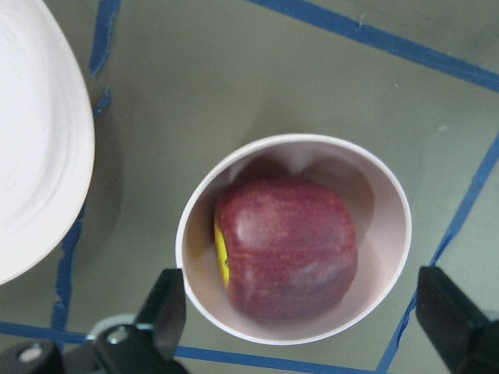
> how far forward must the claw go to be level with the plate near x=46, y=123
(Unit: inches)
Roughly 2.0 inches.
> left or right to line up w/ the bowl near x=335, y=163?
right
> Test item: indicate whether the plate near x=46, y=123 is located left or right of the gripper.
Confirmed: left.
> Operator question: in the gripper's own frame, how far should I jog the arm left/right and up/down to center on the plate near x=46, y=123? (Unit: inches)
The gripper should go 5.1 inches to the left and 2.5 inches up.
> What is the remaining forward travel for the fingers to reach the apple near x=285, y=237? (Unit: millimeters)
22 millimeters along the approach axis.
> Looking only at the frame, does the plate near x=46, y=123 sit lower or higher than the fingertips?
The plate near x=46, y=123 is higher in the frame.
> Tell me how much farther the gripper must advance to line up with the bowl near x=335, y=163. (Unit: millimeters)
It's 63 millimeters.
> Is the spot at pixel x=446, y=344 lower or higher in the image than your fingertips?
The spot at pixel x=446, y=344 is lower in the image.
